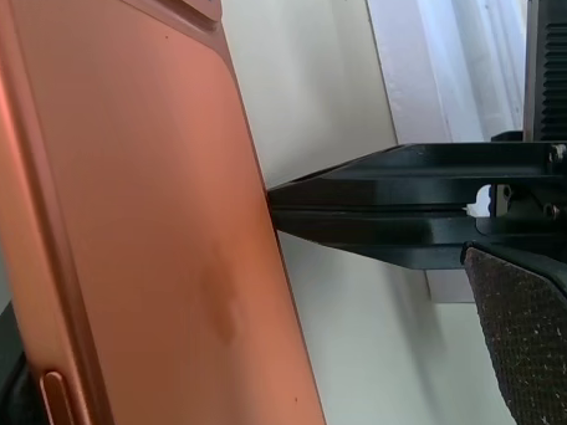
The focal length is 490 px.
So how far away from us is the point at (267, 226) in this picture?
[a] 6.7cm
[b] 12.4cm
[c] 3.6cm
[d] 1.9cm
[b] 12.4cm
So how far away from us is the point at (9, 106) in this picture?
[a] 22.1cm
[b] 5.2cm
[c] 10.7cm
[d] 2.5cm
[b] 5.2cm
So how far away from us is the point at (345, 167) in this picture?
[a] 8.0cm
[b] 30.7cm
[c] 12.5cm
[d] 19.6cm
[c] 12.5cm
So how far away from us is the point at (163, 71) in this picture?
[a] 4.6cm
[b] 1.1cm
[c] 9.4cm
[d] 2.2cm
[c] 9.4cm
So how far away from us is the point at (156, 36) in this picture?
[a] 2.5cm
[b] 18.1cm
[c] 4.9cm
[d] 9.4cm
[d] 9.4cm
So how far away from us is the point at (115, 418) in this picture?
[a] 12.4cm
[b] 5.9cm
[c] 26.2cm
[b] 5.9cm
